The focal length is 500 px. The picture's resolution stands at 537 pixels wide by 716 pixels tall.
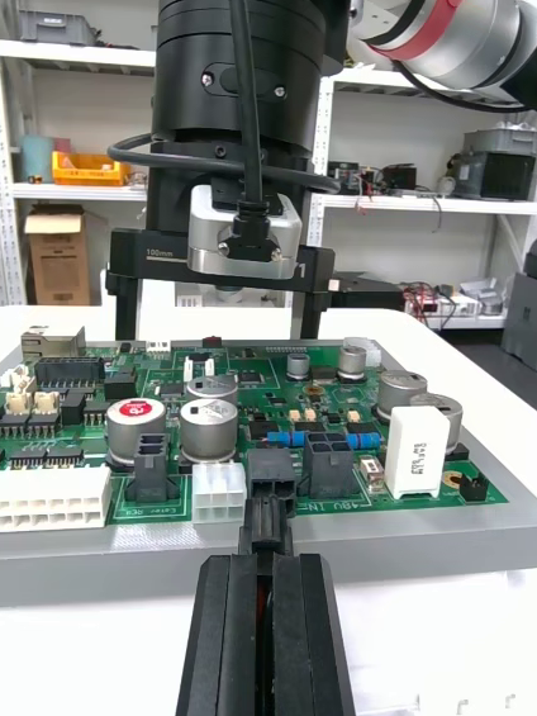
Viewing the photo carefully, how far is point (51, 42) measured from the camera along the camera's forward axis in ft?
6.47

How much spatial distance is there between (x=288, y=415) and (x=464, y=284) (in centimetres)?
294.0

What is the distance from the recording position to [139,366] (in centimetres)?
23.5

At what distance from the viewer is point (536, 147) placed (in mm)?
2397

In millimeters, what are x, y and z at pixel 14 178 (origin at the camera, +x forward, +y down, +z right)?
(2247, -821, -1156)

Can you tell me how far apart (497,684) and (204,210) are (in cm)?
19.5

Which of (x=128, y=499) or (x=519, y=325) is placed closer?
(x=128, y=499)

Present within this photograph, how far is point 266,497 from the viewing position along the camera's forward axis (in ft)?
0.45

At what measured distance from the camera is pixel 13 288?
2.25 metres

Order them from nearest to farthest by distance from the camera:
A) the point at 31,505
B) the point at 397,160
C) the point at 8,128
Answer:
the point at 31,505, the point at 8,128, the point at 397,160

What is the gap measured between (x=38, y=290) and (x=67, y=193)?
475 mm

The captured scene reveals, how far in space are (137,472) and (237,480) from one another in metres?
0.03

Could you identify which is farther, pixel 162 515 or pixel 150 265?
pixel 150 265

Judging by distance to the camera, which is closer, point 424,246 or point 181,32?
point 181,32

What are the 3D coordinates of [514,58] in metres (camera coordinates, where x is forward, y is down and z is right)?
(0.360, -0.225, 0.185)

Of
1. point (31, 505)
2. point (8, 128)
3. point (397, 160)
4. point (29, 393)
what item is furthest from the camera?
point (397, 160)

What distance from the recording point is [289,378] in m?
0.23

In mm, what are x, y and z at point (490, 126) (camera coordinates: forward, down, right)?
(2703, -1299, 1242)

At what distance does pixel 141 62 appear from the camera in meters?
2.04

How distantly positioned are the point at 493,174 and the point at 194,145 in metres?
2.62

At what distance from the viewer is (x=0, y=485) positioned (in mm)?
136

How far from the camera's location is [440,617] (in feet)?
0.51

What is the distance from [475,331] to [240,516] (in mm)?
2919
